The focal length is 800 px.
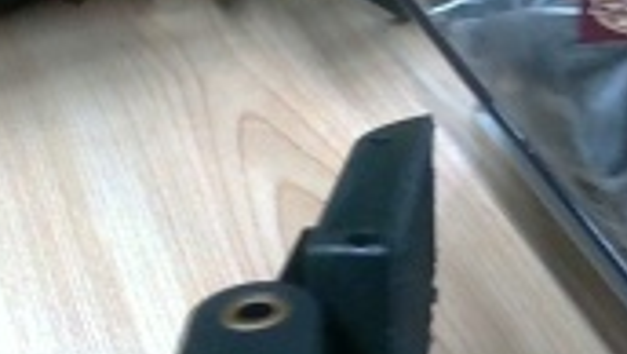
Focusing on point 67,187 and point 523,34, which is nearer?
point 523,34

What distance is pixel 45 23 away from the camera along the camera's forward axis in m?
0.273

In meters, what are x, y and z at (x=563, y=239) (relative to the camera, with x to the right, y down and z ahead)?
(0.066, 0.017, 0.203)

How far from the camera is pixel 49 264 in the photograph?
217 millimetres

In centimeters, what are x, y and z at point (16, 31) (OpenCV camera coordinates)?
(-9.1, -4.6, 27.2)

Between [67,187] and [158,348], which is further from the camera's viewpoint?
[67,187]

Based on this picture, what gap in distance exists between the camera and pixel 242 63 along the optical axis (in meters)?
0.255

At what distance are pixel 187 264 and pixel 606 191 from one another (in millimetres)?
117

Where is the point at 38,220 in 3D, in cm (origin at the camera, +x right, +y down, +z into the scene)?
(-6.9, 1.1, 22.5)

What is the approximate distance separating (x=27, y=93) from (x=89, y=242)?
0.061 metres

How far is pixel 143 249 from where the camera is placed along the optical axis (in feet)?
0.709

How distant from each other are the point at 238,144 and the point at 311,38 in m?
0.047

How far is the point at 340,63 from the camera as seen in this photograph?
25.1 centimetres

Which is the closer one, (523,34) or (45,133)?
(523,34)

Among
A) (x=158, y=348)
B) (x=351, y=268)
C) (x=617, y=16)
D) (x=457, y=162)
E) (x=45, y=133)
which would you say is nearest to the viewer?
(x=351, y=268)

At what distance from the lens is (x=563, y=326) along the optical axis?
188 millimetres

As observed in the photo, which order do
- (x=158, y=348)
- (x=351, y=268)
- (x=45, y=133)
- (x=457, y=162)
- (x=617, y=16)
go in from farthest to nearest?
1. (x=45, y=133)
2. (x=457, y=162)
3. (x=158, y=348)
4. (x=617, y=16)
5. (x=351, y=268)

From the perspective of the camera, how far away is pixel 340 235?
0.253 ft

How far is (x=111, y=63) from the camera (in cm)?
25.9

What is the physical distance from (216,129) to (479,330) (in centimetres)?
9.7

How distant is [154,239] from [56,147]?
45 millimetres

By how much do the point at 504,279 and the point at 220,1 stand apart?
5.40 inches

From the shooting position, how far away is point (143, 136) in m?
0.240
